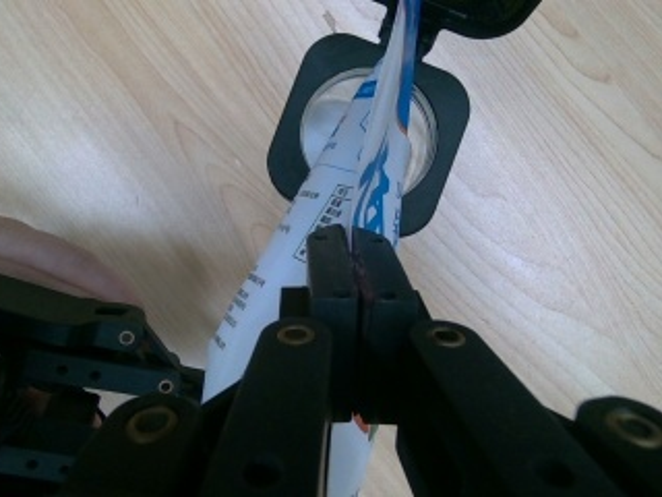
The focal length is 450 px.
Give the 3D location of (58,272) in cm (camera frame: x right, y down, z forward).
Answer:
(-10.6, 0.9, 16.9)

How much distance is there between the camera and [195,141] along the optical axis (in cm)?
26.0

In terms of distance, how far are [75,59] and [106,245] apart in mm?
111

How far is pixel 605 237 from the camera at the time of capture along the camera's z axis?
281 mm

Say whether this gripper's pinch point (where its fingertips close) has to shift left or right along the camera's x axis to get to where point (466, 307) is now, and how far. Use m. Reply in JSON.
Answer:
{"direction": "right", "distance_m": 0.078}

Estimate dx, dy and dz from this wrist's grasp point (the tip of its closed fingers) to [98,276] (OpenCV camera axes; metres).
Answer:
(-0.096, 0.005, 0.062)

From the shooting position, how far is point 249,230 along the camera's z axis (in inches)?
10.36

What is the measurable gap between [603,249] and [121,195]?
0.954 ft

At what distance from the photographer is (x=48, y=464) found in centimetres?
14.4

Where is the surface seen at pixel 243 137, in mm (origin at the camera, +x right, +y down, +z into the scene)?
(-52, -65, 262)

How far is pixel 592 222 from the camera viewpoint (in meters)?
0.280

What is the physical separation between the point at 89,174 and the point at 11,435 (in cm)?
15.8

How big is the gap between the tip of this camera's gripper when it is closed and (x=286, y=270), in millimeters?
38

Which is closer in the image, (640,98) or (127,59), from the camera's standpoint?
(127,59)

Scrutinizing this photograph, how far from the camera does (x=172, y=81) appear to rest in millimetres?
259

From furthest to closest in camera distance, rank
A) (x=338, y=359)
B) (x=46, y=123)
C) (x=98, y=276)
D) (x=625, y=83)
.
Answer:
1. (x=625, y=83)
2. (x=46, y=123)
3. (x=98, y=276)
4. (x=338, y=359)

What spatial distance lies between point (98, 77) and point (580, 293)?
31.5 centimetres

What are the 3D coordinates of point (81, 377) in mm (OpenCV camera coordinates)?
(-81, 42, 141)

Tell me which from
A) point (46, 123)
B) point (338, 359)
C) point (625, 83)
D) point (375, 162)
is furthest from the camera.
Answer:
point (625, 83)

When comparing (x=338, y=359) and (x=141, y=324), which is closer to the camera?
(x=338, y=359)

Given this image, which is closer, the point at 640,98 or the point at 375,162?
the point at 375,162

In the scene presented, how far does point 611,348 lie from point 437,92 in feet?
0.663

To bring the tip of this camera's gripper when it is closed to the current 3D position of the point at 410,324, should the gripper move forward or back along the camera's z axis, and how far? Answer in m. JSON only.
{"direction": "back", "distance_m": 0.033}

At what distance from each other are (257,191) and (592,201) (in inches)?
7.98

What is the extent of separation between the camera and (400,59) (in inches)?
5.27

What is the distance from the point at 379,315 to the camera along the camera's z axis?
0.265 ft

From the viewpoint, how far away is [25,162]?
252 mm
